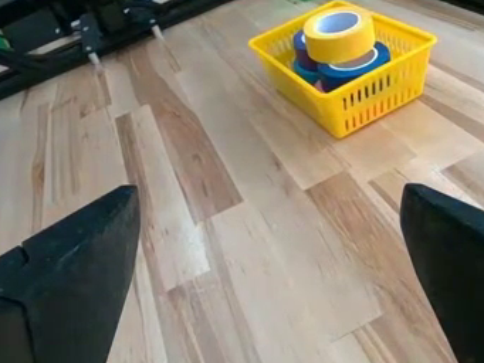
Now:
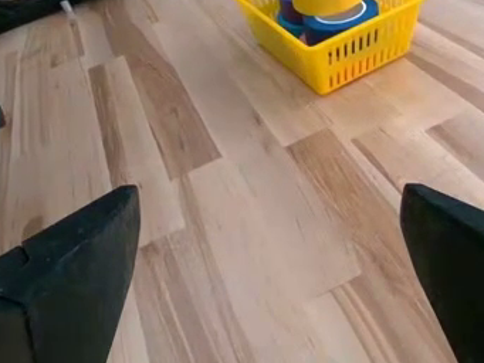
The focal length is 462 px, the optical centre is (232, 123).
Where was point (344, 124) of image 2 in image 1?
[361, 166]
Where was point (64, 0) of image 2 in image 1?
[92, 53]
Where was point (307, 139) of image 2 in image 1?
[325, 182]
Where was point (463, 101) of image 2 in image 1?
[477, 141]
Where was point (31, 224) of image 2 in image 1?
hidden
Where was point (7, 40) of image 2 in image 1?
[39, 92]
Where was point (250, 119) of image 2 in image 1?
[270, 164]
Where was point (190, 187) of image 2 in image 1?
[214, 232]
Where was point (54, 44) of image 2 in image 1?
[83, 95]
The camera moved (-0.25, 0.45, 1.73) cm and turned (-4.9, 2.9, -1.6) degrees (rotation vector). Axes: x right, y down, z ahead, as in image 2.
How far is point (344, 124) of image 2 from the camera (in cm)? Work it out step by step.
In image 1: (361, 166)
Lens distortion: small
With the camera's turn undone = (361, 166) rotated by (4.9, -2.9, 1.6) degrees = (335, 129)
Disparity in x = 335 - 344 = -9 px, too small to triangulate
Depth by eye ≈ 34.9 cm
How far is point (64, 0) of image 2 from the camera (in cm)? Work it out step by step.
In image 1: (92, 53)
Lens distortion: small
With the camera's turn undone = (92, 53) rotated by (4.9, -2.9, 1.6) degrees = (66, 6)
Disparity in y = 6 - 0 = 6 px, too small to triangulate
Depth by eye ≈ 67.1 cm
